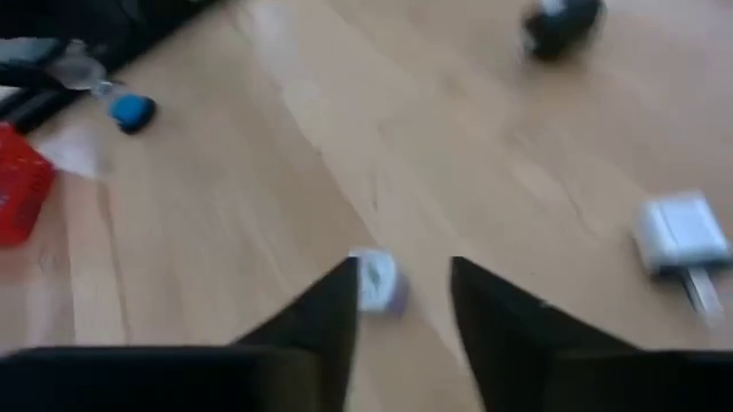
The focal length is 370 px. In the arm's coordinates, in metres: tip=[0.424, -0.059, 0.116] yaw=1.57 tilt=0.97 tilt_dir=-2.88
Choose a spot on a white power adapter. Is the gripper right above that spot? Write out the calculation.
White power adapter: pixel (683, 244)
Where the gripper would land: (460, 348)
Offset right in the picture ≈ 0.104 m
Offset up in the picture ≈ 0.030 m
Picture right, in the arm's axes = (cos(yaw), sin(yaw)) = (cos(1.57), sin(1.57)) = (0.001, 1.000)
Picture up, in the arm's axes = (-sin(yaw), cos(yaw)) = (-1.000, 0.001)
Move = offset right × picture right + offset up × picture up = 0.104 × (0.001, 1.000) + 0.030 × (-1.000, 0.001) = (-0.030, 0.104) m
Goal = tip + move = (0.424, -0.059) + (-0.030, 0.104) = (0.394, 0.045) m
Length of the move = √((-0.030)² + 0.104²) = 0.108 m
Lined up (within 0.02 m)? 0.108 ≥ 0.02, so no
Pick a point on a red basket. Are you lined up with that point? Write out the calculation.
Red basket: pixel (26, 169)
Where the gripper would land: (460, 348)
Offset right in the picture ≈ -0.388 m
Offset up in the picture ≈ 0.181 m
Picture right, in the arm's axes = (cos(yaw), sin(yaw)) = (cos(1.57), sin(1.57)) = (0.001, 1.000)
Picture up, in the arm's axes = (-sin(yaw), cos(yaw)) = (-1.000, 0.001)
Move = offset right × picture right + offset up × picture up = -0.388 × (0.001, 1.000) + 0.181 × (-1.000, 0.001) = (-0.181, -0.388) m
Goal = tip + move = (0.424, -0.059) + (-0.181, -0.388) = (0.243, -0.447) m
Length of the move = √((-0.181)² + (-0.388)²) = 0.428 m
Lined up (within 0.02 m)? 0.428 ≥ 0.02, so no
